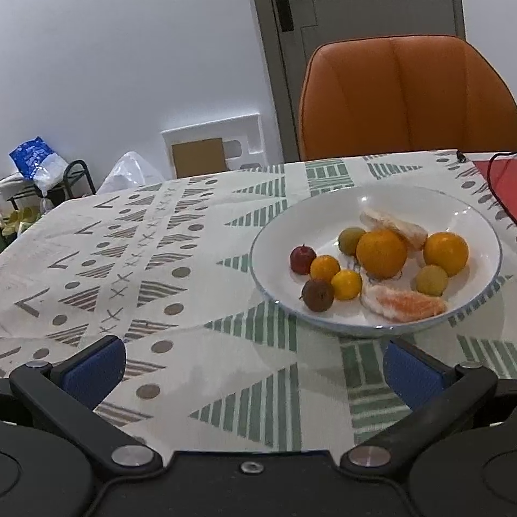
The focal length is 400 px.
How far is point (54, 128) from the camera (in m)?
1.872
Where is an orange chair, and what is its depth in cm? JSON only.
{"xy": [409, 103], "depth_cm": 77.2}
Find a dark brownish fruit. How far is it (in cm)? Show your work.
Position in the image: (318, 296)
Opposite edges: (300, 296), (333, 296)
Apparent span = 333 - 300 = 33 px
True span: about 2.5 cm
Depth = focal length * true span / apparent span = 400 * 2.5 / 33 = 30.3 cm
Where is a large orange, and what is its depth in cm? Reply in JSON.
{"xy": [382, 252], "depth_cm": 31.0}
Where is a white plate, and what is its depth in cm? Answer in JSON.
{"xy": [479, 232], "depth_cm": 30.4}
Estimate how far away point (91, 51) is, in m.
1.652
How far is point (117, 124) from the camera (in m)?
1.835
